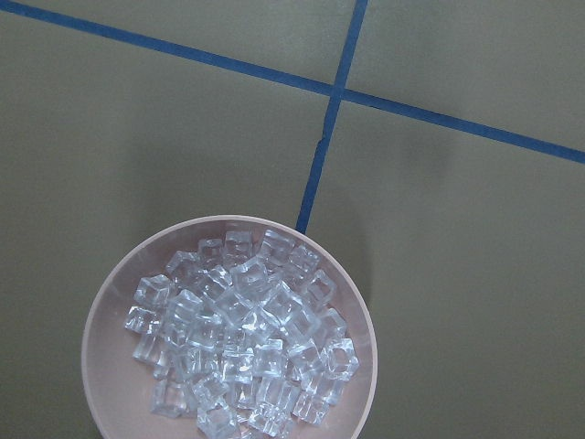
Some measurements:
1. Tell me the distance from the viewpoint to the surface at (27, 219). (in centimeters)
38.3 centimeters.
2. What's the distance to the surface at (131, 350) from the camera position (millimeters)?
338 millimeters.
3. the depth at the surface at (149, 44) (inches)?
14.9 inches.
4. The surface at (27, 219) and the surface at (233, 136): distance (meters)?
0.202 meters.
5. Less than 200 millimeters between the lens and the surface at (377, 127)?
Nope.
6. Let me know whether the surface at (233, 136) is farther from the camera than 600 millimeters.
Nope.
